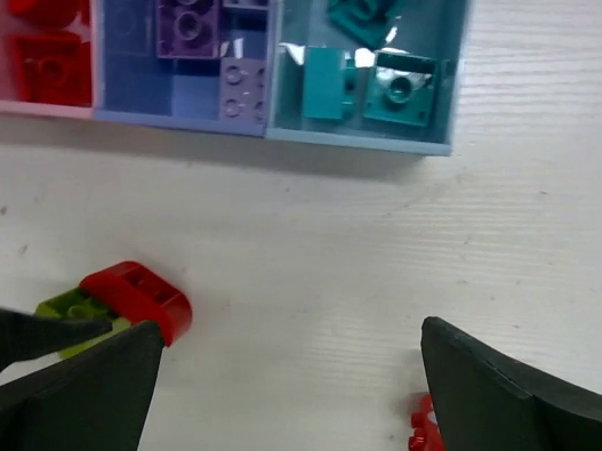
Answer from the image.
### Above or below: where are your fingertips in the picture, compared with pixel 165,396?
above

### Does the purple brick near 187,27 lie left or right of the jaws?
left

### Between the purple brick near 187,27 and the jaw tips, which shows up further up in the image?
the purple brick near 187,27

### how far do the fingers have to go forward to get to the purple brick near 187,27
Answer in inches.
6.2

